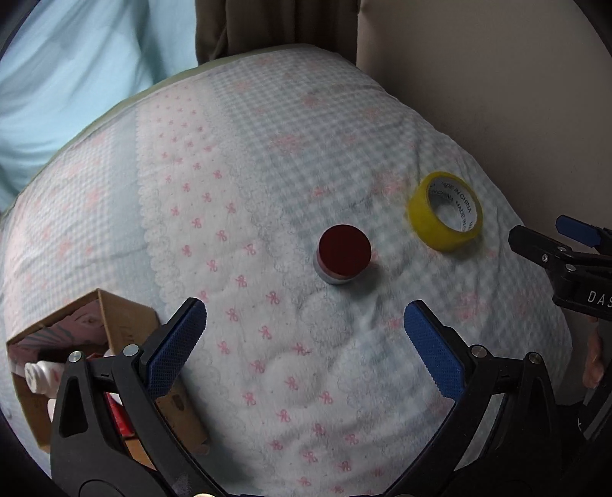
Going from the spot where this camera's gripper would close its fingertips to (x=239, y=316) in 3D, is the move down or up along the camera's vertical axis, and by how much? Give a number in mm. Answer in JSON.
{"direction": "down", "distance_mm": 52}

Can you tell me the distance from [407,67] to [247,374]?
74.4 centimetres

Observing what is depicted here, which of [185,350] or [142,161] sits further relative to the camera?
[142,161]

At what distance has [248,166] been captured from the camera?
0.308 metres

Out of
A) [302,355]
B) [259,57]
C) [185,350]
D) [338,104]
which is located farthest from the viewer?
[259,57]

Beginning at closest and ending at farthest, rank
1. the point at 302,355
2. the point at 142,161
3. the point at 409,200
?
the point at 302,355
the point at 409,200
the point at 142,161

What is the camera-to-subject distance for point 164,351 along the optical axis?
6.8 cm

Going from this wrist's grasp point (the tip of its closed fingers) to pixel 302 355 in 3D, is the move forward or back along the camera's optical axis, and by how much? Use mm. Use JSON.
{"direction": "forward", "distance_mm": 85}

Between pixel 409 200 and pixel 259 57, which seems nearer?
pixel 409 200

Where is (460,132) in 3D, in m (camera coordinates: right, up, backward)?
(0.378, 0.251, -0.449)

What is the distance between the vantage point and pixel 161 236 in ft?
0.861

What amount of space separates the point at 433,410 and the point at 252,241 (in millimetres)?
284

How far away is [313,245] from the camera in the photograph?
0.864ft

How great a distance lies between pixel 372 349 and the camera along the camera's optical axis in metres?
0.215

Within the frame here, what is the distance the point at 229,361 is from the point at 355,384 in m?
0.130

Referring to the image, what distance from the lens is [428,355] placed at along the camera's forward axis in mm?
80

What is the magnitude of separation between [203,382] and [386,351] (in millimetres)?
197

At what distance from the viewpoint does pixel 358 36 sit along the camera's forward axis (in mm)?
548

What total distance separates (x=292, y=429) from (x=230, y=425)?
65mm

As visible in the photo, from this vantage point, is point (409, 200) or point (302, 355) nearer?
point (302, 355)

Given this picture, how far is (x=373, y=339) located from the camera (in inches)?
8.64

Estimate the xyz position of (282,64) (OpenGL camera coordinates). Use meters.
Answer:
(-0.055, 0.388, -0.435)

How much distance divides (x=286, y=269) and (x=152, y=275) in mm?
170

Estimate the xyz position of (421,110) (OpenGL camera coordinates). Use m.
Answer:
(0.315, 0.341, -0.528)

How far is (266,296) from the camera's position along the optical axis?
0.240 m

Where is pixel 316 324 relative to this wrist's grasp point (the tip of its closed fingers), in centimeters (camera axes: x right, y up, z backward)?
(1.0, -5.8, -9.9)

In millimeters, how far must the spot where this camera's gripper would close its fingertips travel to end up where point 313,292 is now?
116
